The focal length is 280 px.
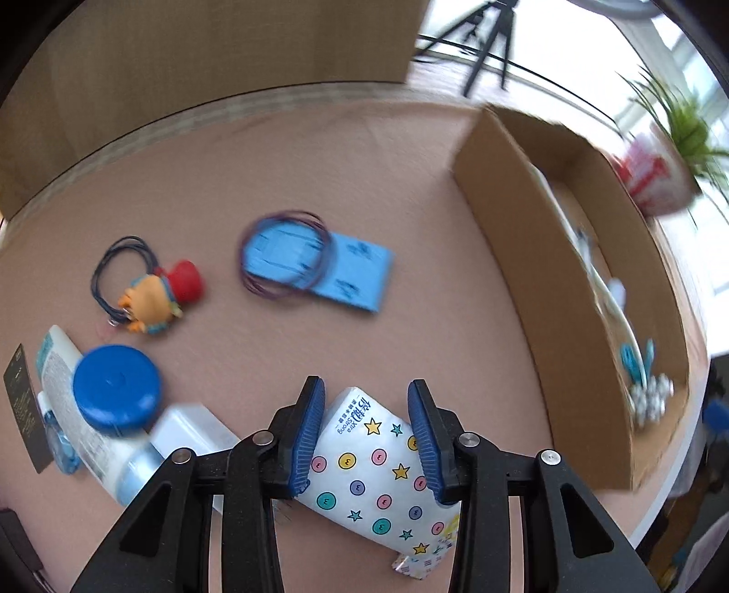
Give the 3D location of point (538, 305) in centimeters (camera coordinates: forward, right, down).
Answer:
(13.8, 9.8, -0.3)

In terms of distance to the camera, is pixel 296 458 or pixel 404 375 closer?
pixel 296 458

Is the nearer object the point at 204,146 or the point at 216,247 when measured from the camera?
the point at 216,247

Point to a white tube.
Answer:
[64, 378]

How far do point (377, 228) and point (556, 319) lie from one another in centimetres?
11.4

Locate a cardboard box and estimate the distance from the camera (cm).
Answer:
(547,282), 12.7 cm

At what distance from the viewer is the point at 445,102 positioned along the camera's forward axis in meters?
0.234

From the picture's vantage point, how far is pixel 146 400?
0.092 meters

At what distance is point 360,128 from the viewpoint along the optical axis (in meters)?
0.187

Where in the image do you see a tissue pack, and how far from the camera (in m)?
(377, 475), 0.094 m

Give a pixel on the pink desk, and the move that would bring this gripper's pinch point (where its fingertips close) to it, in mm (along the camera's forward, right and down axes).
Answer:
(273, 159), offset (33, -63, -137)

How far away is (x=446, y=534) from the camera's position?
0.088m

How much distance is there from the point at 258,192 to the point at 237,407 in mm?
124

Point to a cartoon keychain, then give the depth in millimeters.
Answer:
[158, 296], 109 millimeters

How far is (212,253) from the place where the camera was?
0.448 ft

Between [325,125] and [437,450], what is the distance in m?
0.221

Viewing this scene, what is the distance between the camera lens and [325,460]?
3.71 inches

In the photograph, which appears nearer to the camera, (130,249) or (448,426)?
(448,426)

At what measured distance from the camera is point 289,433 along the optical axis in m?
0.080

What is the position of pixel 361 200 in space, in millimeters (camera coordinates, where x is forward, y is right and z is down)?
(164, -3, -68)

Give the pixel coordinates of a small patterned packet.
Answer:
(424, 561)

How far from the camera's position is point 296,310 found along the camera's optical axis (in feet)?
0.446
